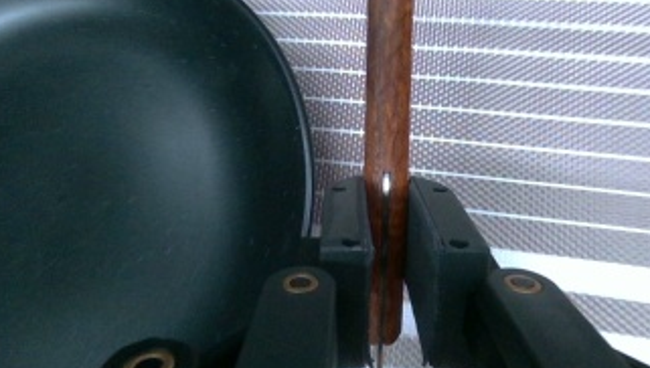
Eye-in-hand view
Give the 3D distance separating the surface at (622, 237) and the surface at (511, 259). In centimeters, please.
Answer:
3.7
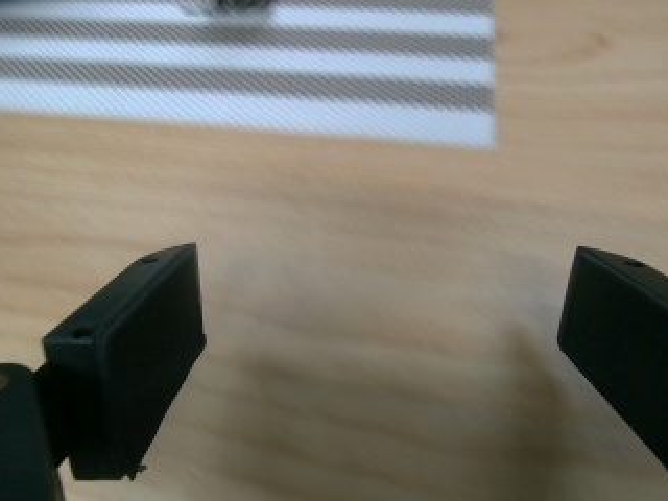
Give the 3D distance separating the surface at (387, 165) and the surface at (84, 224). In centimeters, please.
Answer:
9.3
